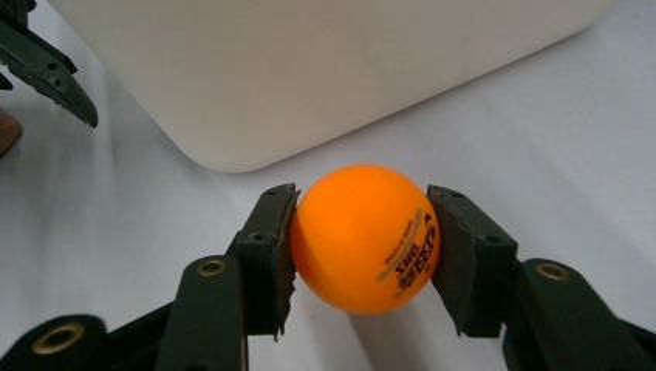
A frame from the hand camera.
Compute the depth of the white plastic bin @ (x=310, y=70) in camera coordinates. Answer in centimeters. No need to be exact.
13cm.
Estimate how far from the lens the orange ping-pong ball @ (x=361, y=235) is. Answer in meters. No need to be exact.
0.06m.
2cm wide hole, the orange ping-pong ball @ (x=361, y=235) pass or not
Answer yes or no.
No.
